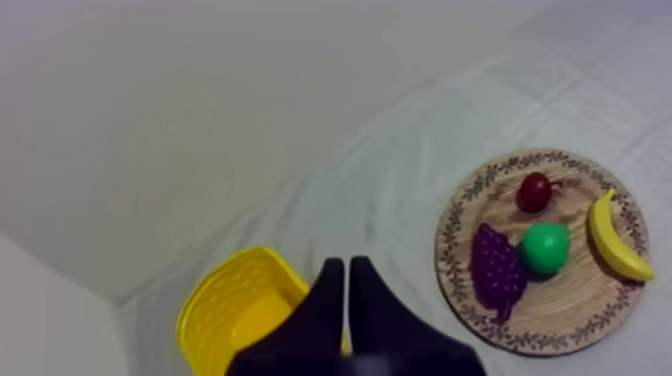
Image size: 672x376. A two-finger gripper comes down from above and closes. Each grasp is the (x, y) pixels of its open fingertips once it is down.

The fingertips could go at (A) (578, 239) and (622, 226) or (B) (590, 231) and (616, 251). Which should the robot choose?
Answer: A

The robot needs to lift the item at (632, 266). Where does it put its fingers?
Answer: [[583, 252], [630, 243]]

